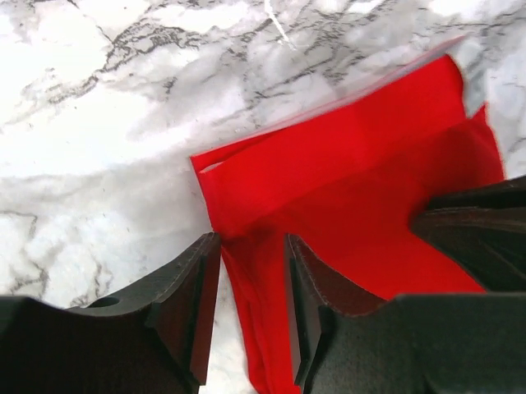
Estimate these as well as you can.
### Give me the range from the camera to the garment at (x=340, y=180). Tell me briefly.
16.5 cm.

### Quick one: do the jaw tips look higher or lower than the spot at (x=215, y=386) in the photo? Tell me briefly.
In the photo, the jaw tips appear higher than the spot at (x=215, y=386).

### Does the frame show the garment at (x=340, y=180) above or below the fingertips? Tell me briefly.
The garment at (x=340, y=180) appears above the fingertips in the frame.

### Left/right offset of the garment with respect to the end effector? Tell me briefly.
4.5 cm to the right.

